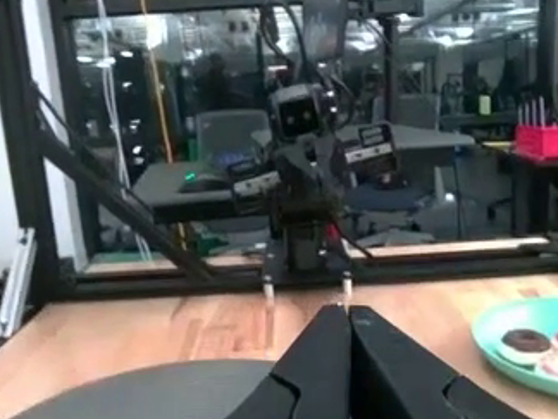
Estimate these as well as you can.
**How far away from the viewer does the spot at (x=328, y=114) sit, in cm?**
Estimated at 63.6cm.

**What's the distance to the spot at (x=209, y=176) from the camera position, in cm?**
The depth is 144.0cm.

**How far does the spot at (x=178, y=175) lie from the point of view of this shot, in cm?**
That's 156.8cm.

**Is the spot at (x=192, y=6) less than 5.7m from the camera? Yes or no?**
Yes

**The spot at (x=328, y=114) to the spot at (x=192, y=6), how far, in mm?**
They're about 3279mm apart.

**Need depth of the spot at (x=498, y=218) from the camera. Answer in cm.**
Maybe 339.6cm.

